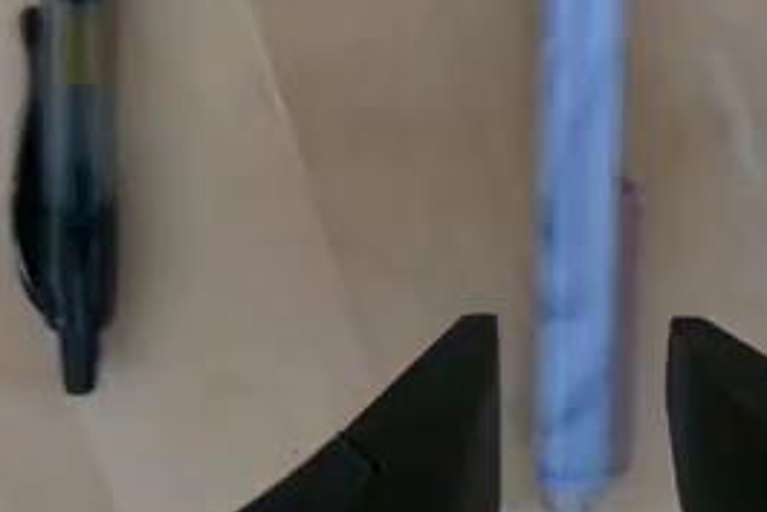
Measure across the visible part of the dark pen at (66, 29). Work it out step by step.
True size ≈ 1.2 cm
Edge pixels: (23, 29), (110, 30)
Apparent size = sqrt((110 - 23)^2 + (30 - 29)^2) = 87 px
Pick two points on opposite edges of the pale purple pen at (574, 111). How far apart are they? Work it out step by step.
True size ≈ 1.1 cm
Edge pixels: (536, 111), (623, 113)
Apparent size = sqrt((623 - 536)^2 + (113 - 111)^2) = 87 px
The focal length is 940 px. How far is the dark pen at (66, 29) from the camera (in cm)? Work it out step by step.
Depth = focal length * true size / apparent size = 940 * 1.2 / 87 = 13.0 cm
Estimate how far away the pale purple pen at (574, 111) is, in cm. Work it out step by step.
Depth = focal length * true size / apparent size = 940 * 1.1 / 87 = 11.9 cm
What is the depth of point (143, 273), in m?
0.140
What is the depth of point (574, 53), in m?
0.122
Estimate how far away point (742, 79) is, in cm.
12.8
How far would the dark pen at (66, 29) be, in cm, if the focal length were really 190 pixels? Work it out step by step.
Depth = focal length * true size / apparent size = 190 * 1.2 / 87 = 2.6 cm
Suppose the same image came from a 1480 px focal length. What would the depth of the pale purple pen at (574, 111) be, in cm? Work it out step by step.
Depth = focal length * true size / apparent size = 1480 * 1.1 / 87 = 18.7 cm
